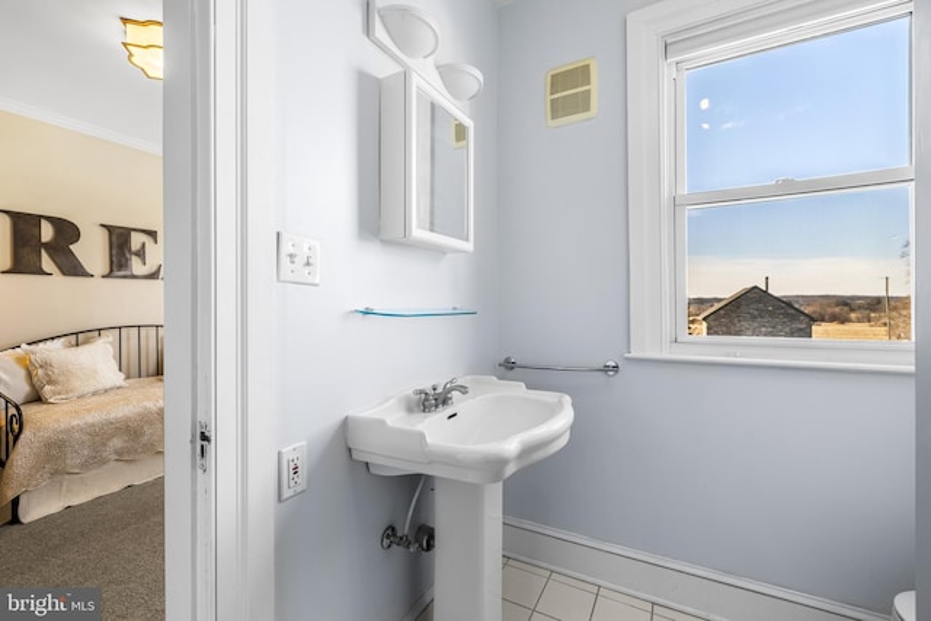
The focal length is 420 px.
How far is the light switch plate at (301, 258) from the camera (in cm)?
101.1
